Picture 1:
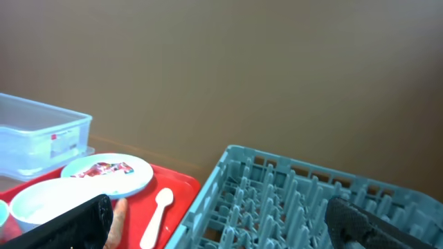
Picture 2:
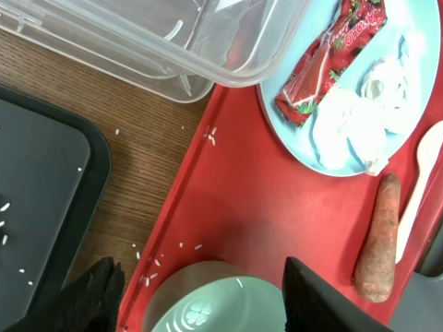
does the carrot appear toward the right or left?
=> right
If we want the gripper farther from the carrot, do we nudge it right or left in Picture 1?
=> right
